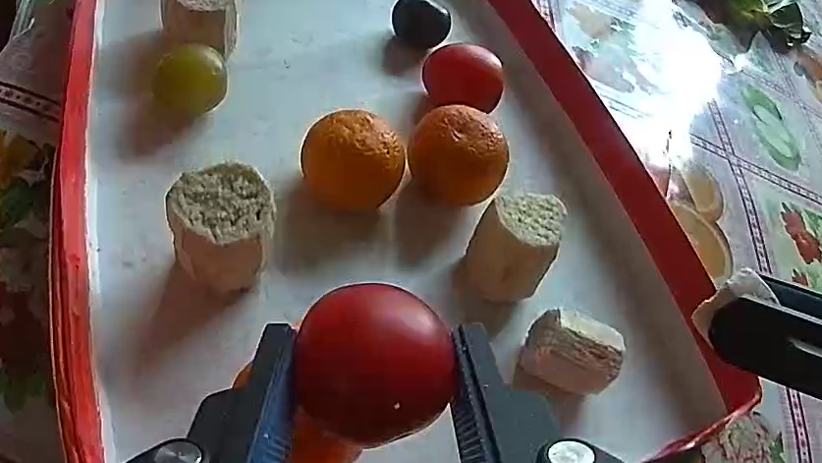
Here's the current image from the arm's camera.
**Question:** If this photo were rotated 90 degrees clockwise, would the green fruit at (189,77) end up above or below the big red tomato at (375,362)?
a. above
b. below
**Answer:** a. above

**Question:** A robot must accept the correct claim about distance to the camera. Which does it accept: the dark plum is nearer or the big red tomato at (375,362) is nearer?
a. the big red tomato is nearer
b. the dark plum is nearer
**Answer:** a. the big red tomato is nearer

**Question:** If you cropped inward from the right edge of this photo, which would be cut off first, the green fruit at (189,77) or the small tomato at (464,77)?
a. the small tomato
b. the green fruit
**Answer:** a. the small tomato

